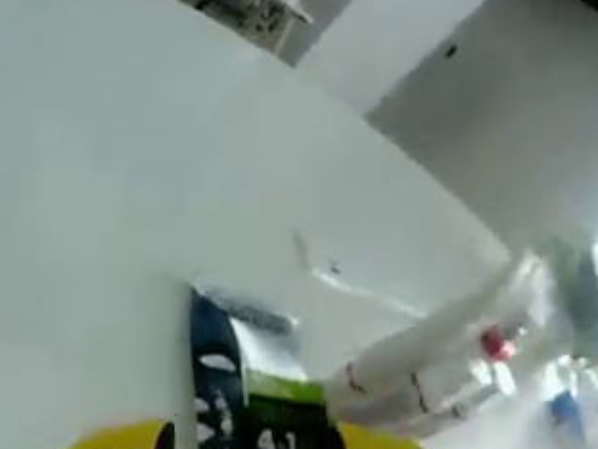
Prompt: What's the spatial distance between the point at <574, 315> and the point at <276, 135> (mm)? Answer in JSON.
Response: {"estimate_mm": 870}

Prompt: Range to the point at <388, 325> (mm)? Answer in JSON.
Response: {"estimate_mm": 432}

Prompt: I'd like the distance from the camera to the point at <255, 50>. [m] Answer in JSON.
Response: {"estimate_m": 0.784}

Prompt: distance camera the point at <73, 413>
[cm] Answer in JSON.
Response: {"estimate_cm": 16.2}

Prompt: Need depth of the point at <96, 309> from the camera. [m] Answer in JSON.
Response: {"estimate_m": 0.210}

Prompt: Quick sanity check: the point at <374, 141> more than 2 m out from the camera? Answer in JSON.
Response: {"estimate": false}

